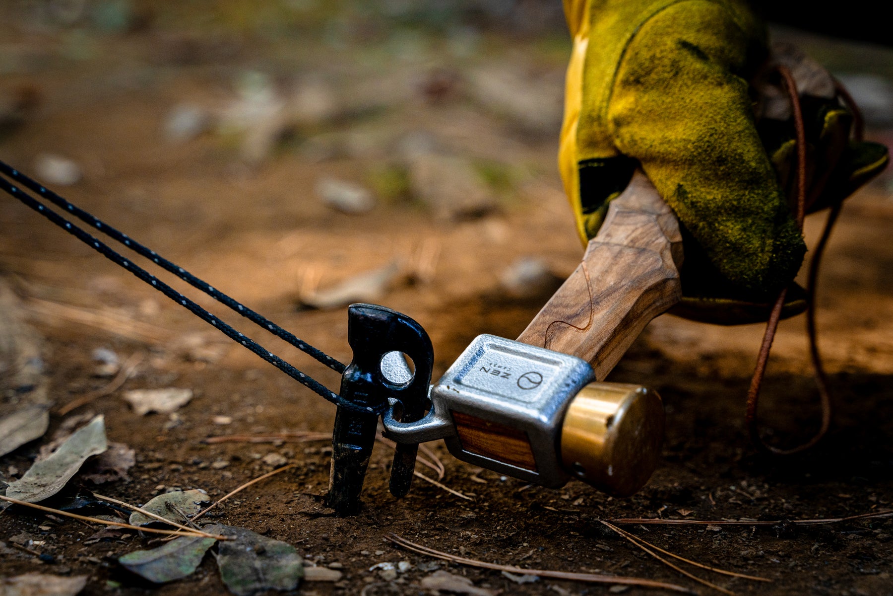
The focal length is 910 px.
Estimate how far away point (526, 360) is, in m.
0.320
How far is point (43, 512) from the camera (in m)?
0.363
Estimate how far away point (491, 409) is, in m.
0.308
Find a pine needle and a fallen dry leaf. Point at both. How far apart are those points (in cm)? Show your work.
Pine needle: at (689, 561), depth ≈ 34.7 cm
Fallen dry leaf: at (60, 464), depth ≈ 39.5 cm
Offset across the image ≈ 26.3 cm
Depth offset = 39.5 − 34.7 = 4.8 cm
Total distance = √(offset across the image² + depth offset²) = √(26.3² + 4.8²) = 26.7 cm
